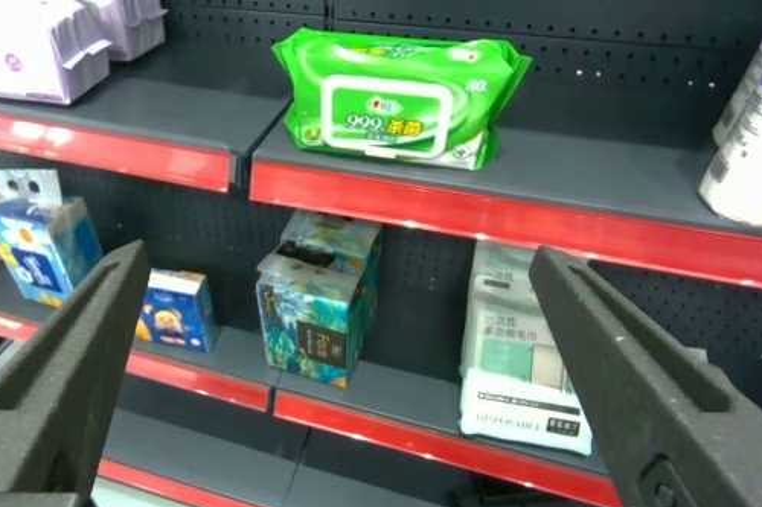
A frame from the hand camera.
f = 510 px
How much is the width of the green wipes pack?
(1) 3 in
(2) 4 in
2
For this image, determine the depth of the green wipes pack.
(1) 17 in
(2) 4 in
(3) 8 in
1
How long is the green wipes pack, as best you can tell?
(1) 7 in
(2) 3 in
1
